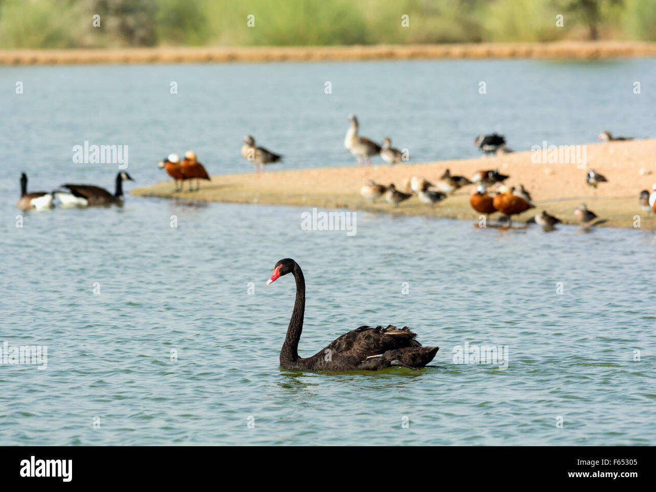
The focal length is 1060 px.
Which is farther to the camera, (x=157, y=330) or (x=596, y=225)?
(x=596, y=225)

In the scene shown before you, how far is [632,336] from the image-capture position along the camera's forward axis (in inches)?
592

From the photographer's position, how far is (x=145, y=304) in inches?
696

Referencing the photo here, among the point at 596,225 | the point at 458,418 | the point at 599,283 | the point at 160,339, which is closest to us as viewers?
the point at 458,418

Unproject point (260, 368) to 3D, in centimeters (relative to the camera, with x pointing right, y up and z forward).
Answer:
(-89, -161, 1399)

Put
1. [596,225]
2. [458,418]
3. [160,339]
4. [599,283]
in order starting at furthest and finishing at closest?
[596,225]
[599,283]
[160,339]
[458,418]

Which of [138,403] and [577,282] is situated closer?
[138,403]

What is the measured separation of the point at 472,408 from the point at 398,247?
10177 millimetres

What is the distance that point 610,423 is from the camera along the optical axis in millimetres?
11623

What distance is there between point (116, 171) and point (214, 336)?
869 inches

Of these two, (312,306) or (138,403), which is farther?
(312,306)

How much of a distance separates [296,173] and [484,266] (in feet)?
43.4

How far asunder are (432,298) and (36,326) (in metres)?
6.43

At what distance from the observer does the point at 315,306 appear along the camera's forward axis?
1730 cm

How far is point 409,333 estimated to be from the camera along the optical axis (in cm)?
1366

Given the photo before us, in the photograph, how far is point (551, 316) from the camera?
646 inches

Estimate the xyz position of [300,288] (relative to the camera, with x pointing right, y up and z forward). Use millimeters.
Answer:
(-372, -568, 14172)

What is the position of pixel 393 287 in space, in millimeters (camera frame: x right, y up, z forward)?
(1155, -732, 18718)

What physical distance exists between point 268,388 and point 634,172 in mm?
18194

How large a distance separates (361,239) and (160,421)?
1190 centimetres

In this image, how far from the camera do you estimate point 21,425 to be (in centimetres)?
1189

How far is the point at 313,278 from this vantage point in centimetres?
1938

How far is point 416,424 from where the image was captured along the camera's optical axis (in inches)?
464
